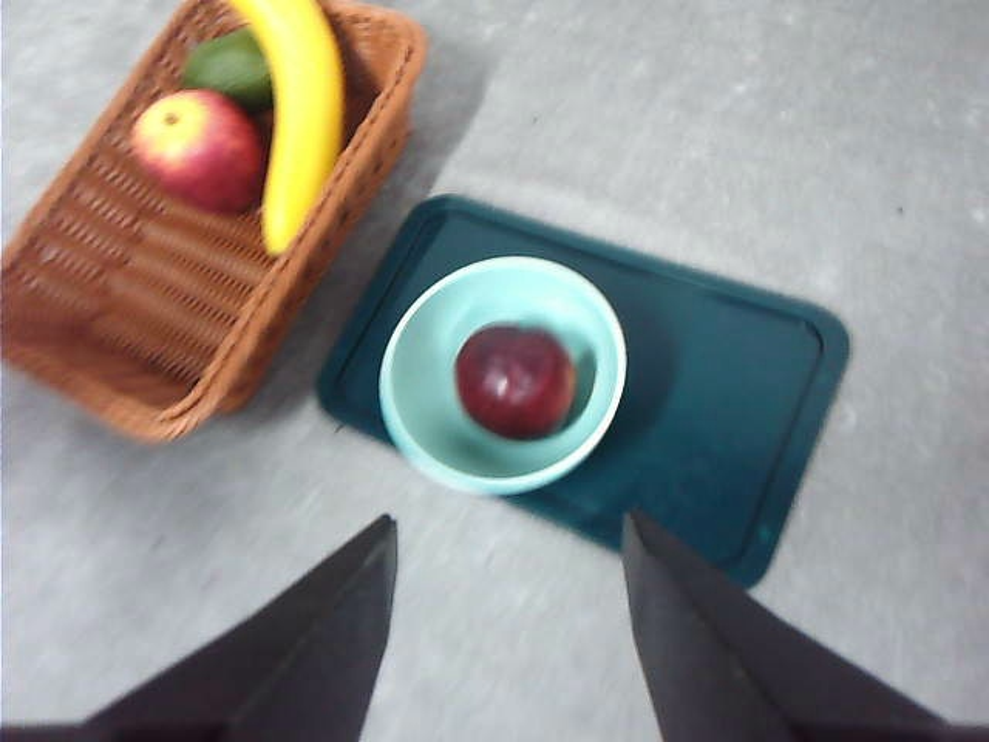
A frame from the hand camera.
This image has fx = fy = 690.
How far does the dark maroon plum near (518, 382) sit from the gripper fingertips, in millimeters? ~209 millimeters
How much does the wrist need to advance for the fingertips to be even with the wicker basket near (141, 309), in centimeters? ~33.8 centimeters
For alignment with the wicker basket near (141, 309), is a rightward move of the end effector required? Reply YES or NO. NO
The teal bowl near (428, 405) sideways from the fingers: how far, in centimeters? left by 4.2 centimeters
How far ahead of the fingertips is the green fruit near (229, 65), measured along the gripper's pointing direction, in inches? ~14.7 inches
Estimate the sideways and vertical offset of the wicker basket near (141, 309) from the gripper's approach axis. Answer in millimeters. left by 240 millimeters, down by 58 millimeters
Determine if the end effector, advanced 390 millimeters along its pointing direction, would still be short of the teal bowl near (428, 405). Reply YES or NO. NO
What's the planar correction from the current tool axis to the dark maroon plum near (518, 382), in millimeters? right by 5 millimeters, down by 54 millimeters
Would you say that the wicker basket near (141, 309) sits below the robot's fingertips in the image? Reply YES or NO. NO
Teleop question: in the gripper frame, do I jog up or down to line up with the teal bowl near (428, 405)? down
